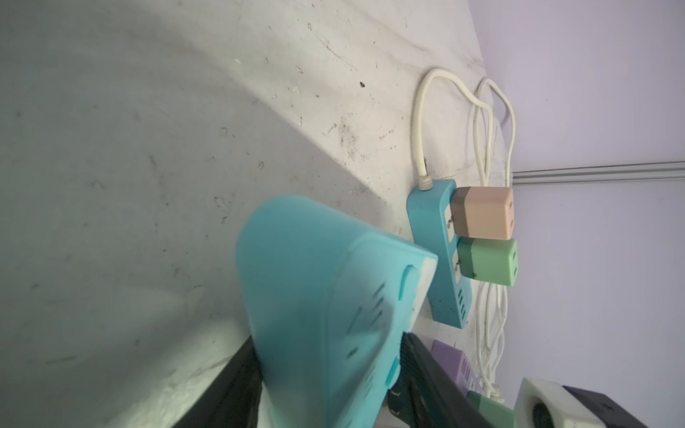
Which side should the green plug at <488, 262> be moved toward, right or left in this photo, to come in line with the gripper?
left
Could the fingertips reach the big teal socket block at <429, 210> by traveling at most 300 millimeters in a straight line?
yes
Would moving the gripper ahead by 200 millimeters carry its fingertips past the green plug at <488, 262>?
yes
